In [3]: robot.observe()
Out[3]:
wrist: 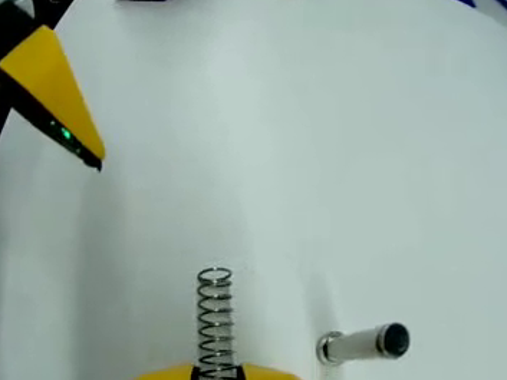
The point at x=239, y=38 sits 10 in from the camera.
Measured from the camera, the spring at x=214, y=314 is 5 in away.
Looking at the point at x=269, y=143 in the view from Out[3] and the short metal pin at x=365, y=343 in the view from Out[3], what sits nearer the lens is the short metal pin at x=365, y=343 in the view from Out[3].
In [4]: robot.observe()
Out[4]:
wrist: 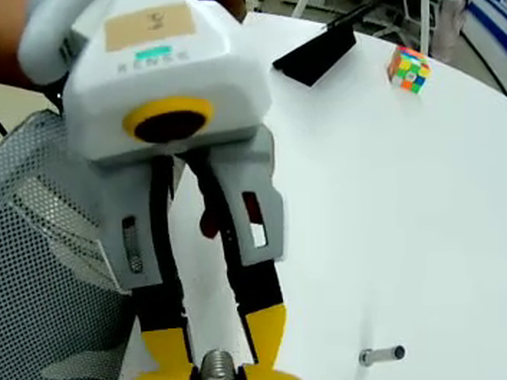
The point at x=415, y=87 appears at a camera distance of 18 in.
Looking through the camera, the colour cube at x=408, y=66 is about 17 in away.
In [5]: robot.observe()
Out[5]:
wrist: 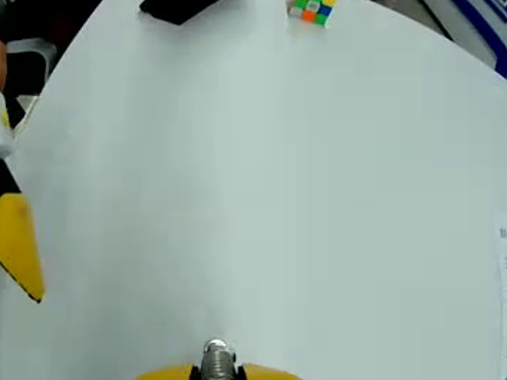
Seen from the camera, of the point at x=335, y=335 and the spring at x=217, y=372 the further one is the point at x=335, y=335.
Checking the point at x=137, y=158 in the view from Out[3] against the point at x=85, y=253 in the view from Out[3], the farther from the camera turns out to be the point at x=137, y=158 in the view from Out[3].
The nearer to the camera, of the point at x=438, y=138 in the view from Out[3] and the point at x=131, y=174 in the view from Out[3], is the point at x=131, y=174 in the view from Out[3].
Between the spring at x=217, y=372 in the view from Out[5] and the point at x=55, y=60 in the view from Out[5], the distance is 29 in.
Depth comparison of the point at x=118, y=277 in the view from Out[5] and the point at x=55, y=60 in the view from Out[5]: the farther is the point at x=55, y=60 in the view from Out[5].
